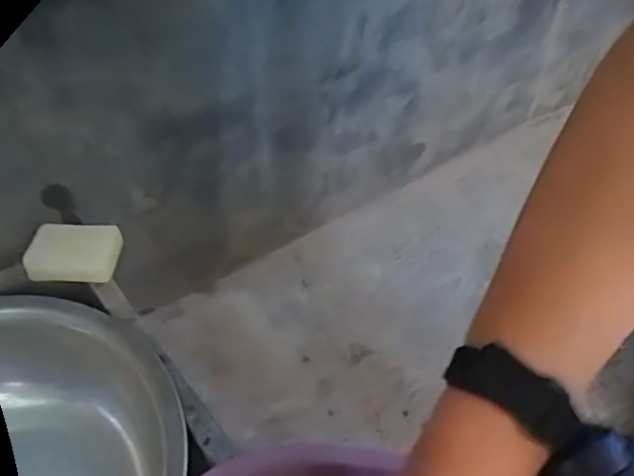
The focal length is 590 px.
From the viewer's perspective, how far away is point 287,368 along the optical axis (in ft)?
3.492

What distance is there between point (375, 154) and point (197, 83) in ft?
1.623

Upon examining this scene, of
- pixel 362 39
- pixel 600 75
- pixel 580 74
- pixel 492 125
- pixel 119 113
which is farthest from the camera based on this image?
pixel 580 74

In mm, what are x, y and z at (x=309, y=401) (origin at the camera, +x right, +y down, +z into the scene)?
(-12, 284, 1024)

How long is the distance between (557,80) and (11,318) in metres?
1.440

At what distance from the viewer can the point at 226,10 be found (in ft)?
2.684

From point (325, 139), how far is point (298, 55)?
0.196 metres

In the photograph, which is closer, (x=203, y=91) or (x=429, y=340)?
(x=203, y=91)

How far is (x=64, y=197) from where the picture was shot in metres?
0.826

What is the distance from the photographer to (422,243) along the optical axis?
4.227ft

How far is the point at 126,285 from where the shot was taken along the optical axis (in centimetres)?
100.1

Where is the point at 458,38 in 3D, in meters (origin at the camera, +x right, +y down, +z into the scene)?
(0.283, -0.400, 1.181)

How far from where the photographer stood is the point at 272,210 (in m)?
1.169

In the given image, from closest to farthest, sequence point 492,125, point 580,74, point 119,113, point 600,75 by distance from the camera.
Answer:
point 600,75, point 119,113, point 492,125, point 580,74

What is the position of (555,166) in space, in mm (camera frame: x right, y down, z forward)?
(120, -36, 296)

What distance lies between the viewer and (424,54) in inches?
45.04

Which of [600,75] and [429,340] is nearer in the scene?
[600,75]

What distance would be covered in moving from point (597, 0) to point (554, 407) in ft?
4.893

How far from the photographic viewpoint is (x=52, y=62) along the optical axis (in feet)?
2.229

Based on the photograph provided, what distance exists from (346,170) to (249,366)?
453 millimetres

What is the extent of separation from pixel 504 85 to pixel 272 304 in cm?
76.5

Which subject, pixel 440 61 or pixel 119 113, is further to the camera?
pixel 440 61

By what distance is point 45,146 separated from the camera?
74.5 centimetres
